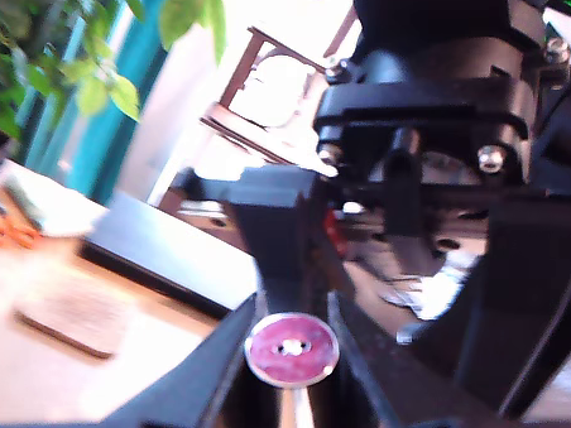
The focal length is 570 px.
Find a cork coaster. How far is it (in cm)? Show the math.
Location: (77, 309)
Opposite edges: (31, 287), (125, 331)
Apparent span = sqrt((125 - 31)^2 + (331 - 287)^2) = 104 px
True span ≈ 9.7 cm
Depth = focal length * true span / apparent span = 570 * 9.7 / 104 = 53.2 cm
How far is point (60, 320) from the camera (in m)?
0.523
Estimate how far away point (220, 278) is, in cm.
70.8
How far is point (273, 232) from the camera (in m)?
0.178
